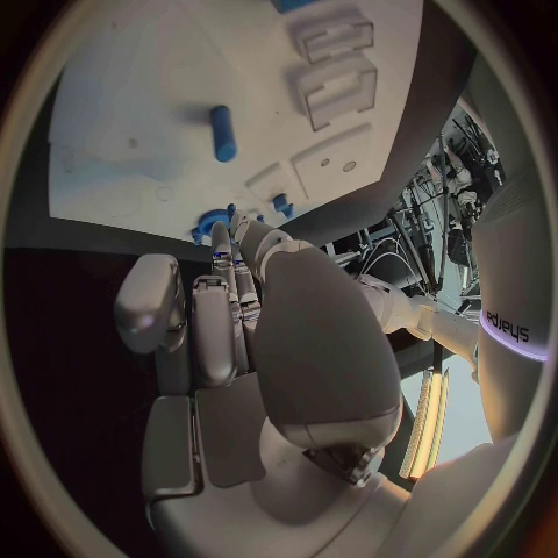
- Find the distance between the spot at (377, 145) and the camera.
- It's roughly 17.4 cm from the lens.
- In this picture, how far from the camera is the spot at (161, 192)?
- 14.8 cm, roughly.
- Tell me the distance between the camera and the spot at (201, 201).
- The spot at (201, 201) sits about 19.6 cm away.
- Estimate depth: the spot at (233, 169).
- I'd estimate 16.5 cm.
